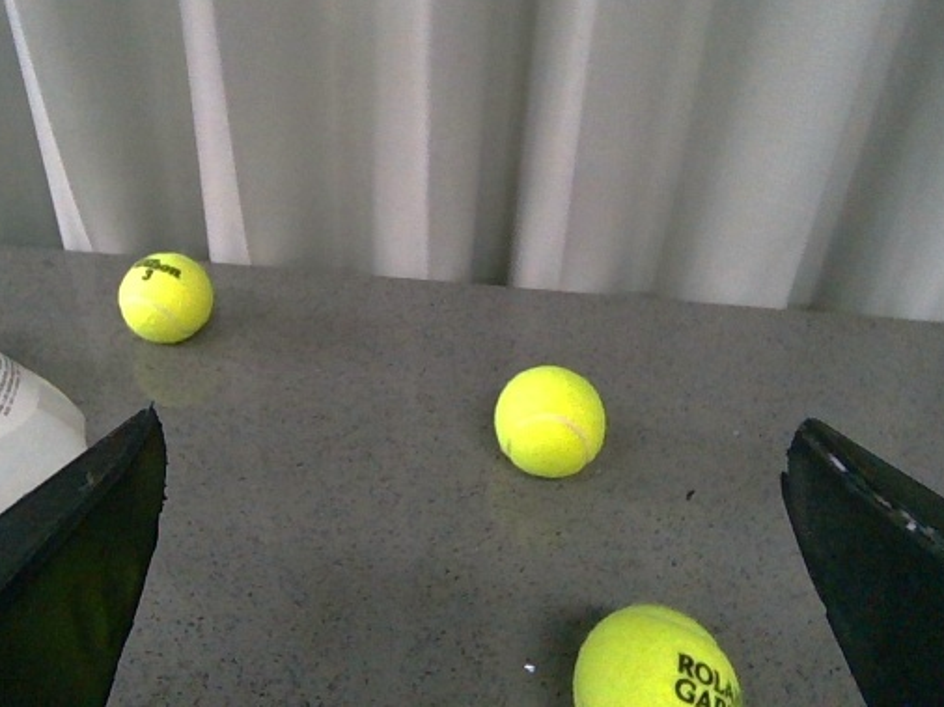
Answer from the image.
Do I correct left or right to get aligned with the tennis ball at x=547, y=418? right
How far is the tennis ball at x=547, y=418 in front of your fingers, counting only the direction they point in centimeters? Number only. 26.4
